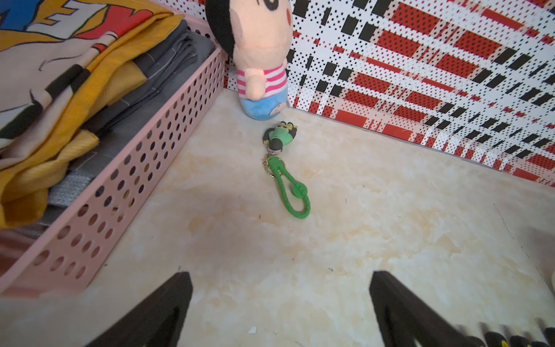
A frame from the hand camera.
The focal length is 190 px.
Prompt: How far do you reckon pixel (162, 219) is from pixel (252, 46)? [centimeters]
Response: approx. 20.7 cm

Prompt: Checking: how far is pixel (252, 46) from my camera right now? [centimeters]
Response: approx. 22.6 cm

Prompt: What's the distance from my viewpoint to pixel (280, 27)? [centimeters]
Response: approx. 22.7 cm

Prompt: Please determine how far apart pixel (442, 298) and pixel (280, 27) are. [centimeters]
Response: approx. 36.7 cm

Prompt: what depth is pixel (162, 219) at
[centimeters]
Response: approx. 20.8 cm

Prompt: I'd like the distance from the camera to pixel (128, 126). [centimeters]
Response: approx. 18.5 cm

